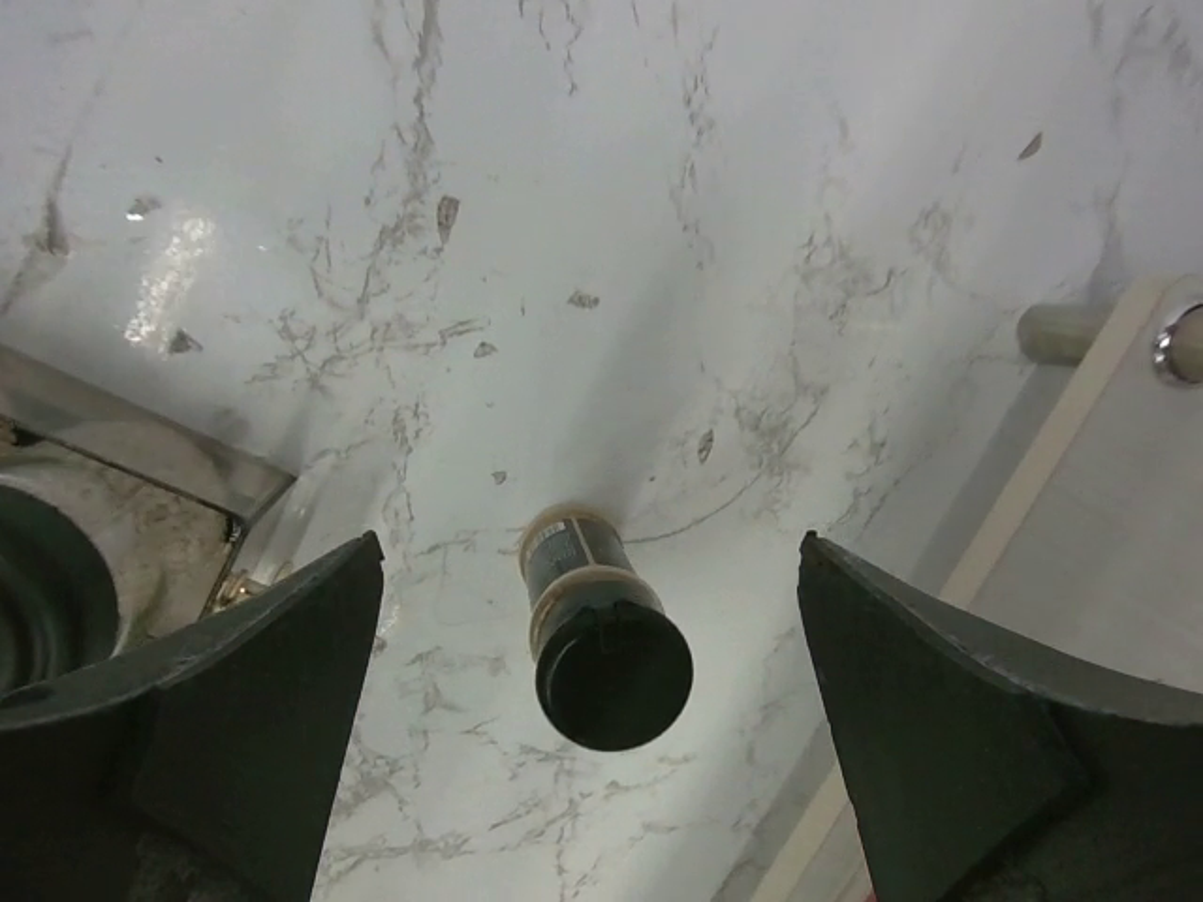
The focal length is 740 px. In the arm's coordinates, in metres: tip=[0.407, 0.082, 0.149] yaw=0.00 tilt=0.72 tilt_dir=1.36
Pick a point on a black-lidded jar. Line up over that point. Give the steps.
Black-lidded jar: at (611, 658)
Going straight down, the gripper lands at: (529, 451)
Gap right in the picture ≈ 0.011 m
Gap up in the picture ≈ -0.037 m
Picture right, in the arm's axes = (cos(yaw), sin(yaw)) = (cos(0.00), sin(0.00)) = (1.000, 0.000)
Picture up, in the arm's axes = (-sin(yaw), cos(yaw)) = (0.000, 1.000)
Move = gap right · picture right + gap up · picture up = 0.011 · (1.000, 0.000) + (-0.037) · (0.000, 1.000) = (0.011, -0.037) m
Target = tip + move = (0.407, 0.082) + (0.011, -0.037) = (0.418, 0.045) m
Distance to move = √(0.011² + (-0.037)²) = 0.039 m
Lined up before moving (within 0.02 m)? 0.039 ≥ 0.02, so no
